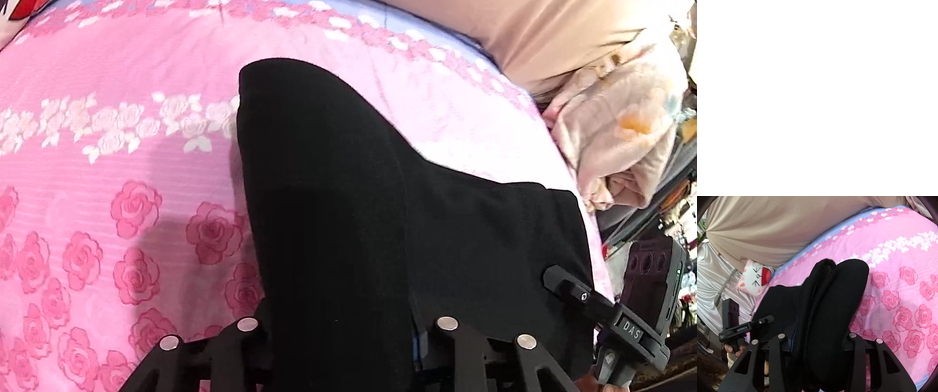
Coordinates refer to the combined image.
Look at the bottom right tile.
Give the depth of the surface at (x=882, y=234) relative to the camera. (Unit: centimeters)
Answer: approximately 17.6 cm
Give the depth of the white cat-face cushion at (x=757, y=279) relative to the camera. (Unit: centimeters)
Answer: approximately 76.0 cm
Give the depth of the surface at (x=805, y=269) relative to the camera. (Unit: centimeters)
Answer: approximately 37.1 cm
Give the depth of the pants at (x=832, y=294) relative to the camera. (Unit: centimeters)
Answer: approximately 11.0 cm
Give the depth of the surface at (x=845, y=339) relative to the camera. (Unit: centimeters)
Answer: approximately 8.0 cm
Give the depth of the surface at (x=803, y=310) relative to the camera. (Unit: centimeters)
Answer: approximately 9.9 cm
